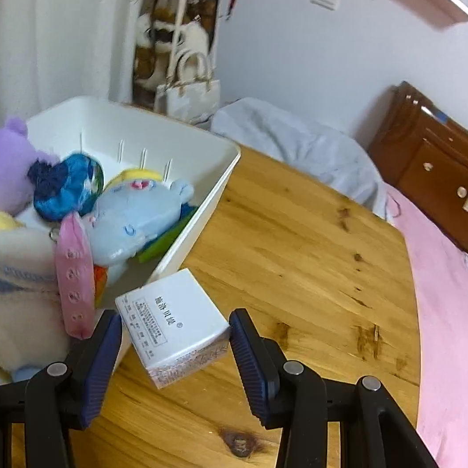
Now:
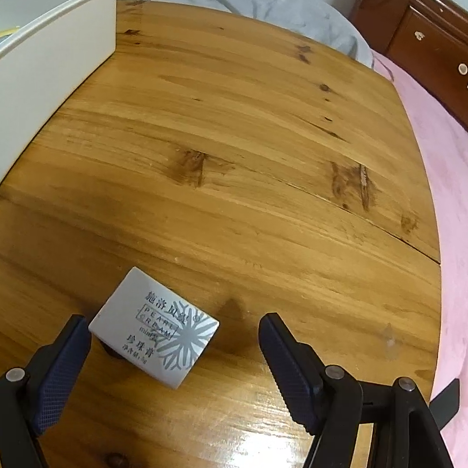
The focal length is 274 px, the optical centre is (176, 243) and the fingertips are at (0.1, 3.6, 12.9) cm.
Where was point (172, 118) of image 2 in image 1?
[266, 292]
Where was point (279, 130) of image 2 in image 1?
[330, 305]
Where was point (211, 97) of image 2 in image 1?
[289, 274]
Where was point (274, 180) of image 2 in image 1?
[326, 344]
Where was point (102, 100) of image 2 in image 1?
[213, 263]
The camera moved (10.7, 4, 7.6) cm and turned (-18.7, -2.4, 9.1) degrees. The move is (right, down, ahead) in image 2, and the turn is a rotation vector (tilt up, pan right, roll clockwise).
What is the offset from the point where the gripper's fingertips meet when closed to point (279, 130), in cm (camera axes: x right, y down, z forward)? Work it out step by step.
Same point in image 1: (330, 305)
Lens distortion: too large to triangulate
Estimated depth ≈ 19.0 cm
Right of the camera ≈ 8.1 cm
Down from the camera ≈ -8.8 cm
Offset = (right, down, depth) − fingertips = (8.1, -8.8, 19.0) − (0.1, 3.6, 12.9) = (8.0, -12.4, 6.1) cm
Would the fingertips close on that exact spot? no
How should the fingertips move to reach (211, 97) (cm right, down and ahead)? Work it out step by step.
Same point in image 1: (289, 274)
Lens distortion: too large to triangulate
Estimated depth ≈ 20.0 cm
Right of the camera ≈ 2.8 cm
Down from the camera ≈ -11.9 cm
Offset = (right, down, depth) − fingertips = (2.8, -11.9, 20.0) − (0.1, 3.6, 12.9) = (2.7, -15.5, 7.1) cm
Would the fingertips close on that exact spot? no
